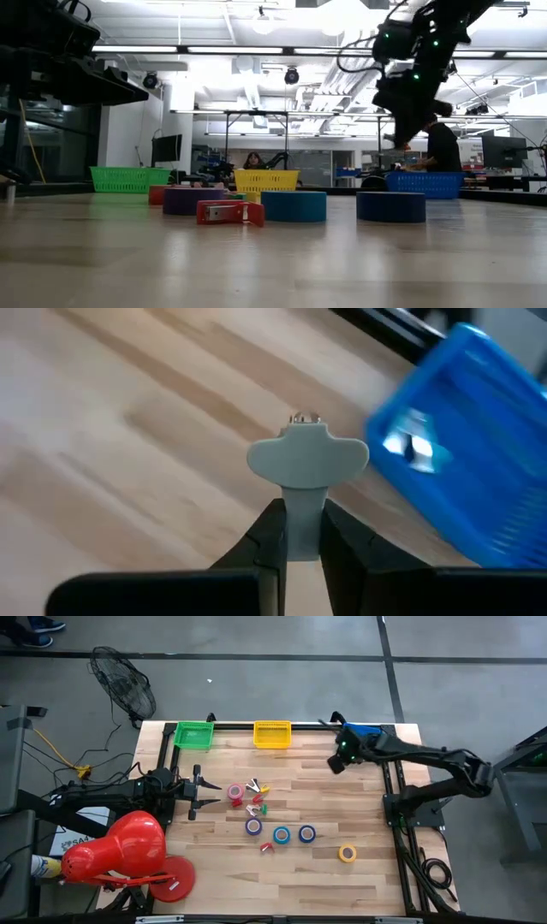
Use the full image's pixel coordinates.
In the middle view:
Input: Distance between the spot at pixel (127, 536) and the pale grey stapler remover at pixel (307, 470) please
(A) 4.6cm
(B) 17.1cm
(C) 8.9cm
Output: B
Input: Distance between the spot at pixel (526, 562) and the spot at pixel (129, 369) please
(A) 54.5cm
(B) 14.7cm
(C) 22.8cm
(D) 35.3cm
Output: D
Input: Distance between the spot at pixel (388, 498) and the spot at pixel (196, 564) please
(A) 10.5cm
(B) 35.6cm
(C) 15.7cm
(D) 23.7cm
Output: C
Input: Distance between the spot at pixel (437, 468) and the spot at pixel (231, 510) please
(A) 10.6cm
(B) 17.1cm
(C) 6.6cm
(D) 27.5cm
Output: B
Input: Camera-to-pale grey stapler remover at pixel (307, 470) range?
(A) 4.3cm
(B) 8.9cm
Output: B
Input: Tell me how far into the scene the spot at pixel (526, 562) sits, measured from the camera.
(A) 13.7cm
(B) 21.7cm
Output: B
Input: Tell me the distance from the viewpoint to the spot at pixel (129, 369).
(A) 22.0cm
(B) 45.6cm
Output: A
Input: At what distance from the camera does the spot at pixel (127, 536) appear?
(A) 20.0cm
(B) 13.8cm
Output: A
